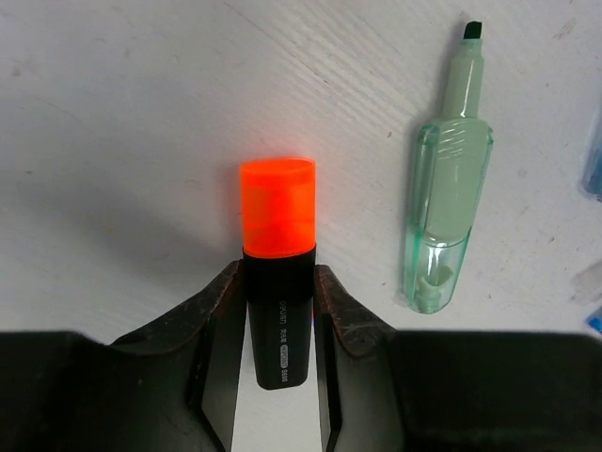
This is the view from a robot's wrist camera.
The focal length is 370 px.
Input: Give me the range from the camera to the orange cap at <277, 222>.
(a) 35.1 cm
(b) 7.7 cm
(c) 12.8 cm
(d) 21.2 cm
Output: c
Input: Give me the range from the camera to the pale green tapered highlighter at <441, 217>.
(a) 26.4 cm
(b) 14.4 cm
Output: b
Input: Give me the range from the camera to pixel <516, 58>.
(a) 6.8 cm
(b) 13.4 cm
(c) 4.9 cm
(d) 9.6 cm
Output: b
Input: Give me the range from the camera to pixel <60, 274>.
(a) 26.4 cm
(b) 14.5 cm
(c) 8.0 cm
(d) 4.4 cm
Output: b
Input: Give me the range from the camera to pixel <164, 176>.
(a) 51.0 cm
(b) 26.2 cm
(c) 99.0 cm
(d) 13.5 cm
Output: d
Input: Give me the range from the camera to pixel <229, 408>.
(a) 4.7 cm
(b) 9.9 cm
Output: b
